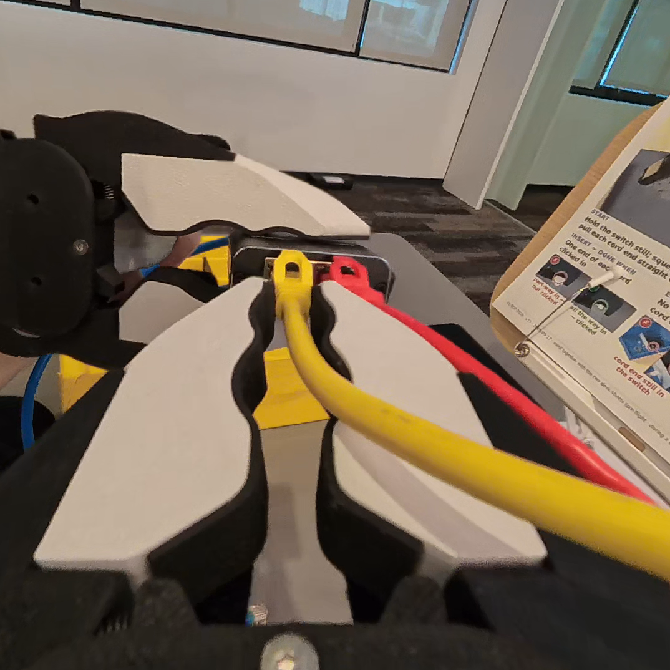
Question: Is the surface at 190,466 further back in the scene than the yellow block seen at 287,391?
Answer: no

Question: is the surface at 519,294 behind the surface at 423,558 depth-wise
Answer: yes

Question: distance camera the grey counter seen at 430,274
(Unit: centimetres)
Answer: ~82.6 centimetres

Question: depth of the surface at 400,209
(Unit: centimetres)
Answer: ~319.3 centimetres

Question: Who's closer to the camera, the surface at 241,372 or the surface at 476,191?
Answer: the surface at 241,372

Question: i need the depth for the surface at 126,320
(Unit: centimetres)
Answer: ~18.7 centimetres

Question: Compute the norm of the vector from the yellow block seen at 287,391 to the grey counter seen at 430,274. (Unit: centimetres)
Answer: ~45.1 centimetres

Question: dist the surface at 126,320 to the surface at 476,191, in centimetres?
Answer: ~361.3 centimetres

